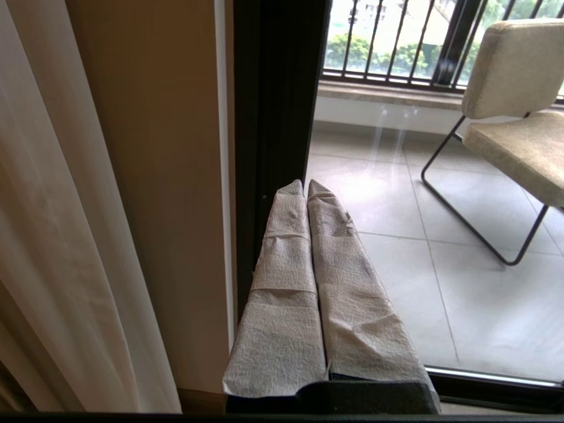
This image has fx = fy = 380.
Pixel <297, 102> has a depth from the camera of 0.615 m.
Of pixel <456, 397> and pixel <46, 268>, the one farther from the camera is pixel <456, 397>.
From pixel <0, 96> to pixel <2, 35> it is 0.055 m.
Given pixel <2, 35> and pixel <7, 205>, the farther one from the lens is pixel <7, 205>.
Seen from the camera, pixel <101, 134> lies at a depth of 0.452 m.
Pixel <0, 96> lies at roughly 0.353 m from the camera.
